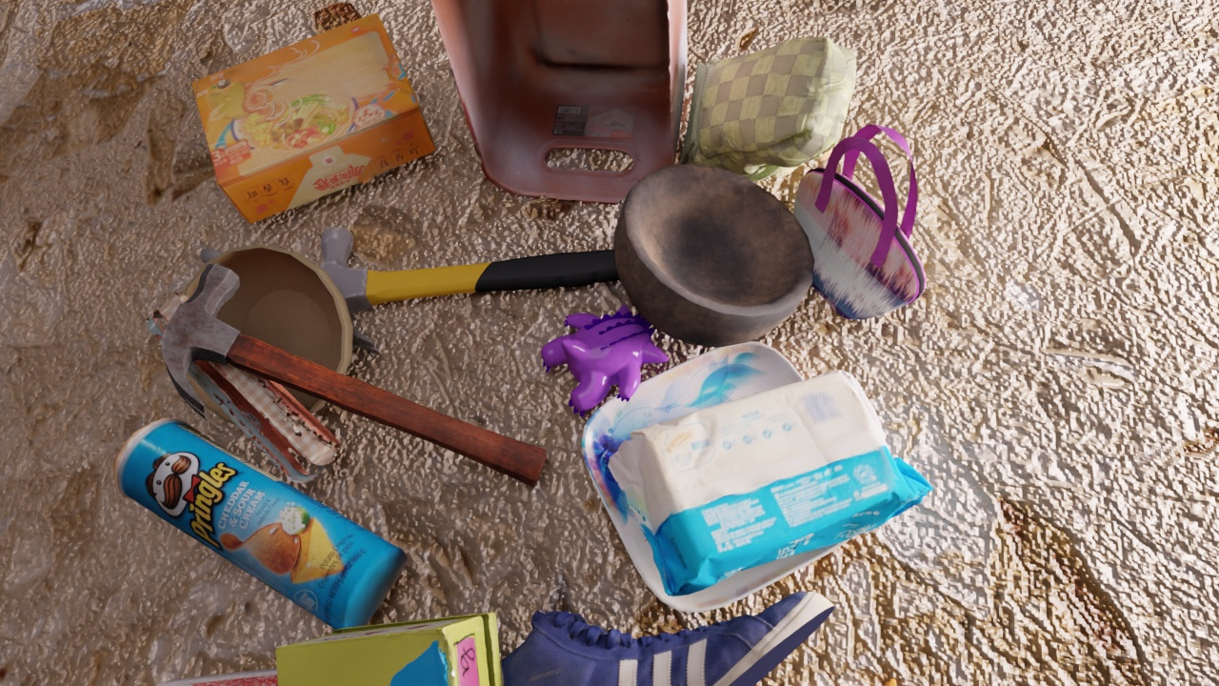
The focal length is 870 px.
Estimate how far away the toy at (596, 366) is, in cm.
71.5
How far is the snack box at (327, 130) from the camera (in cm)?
85.2
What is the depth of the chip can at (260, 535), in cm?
66.4
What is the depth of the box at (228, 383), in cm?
69.2
